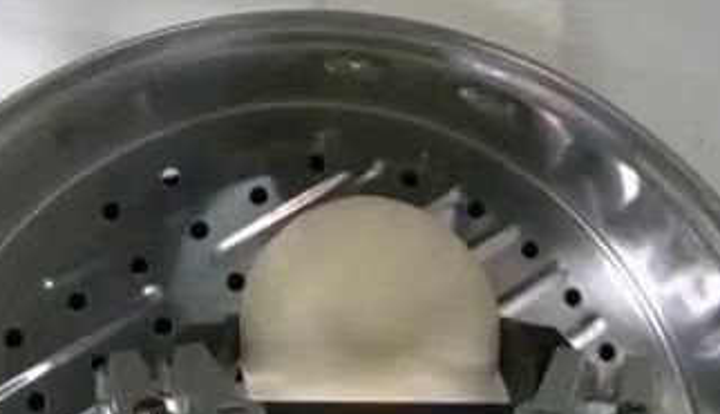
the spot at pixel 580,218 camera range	0.273 m
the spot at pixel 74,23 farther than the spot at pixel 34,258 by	0.169 m
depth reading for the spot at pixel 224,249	0.267 m
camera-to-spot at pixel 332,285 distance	0.234 m
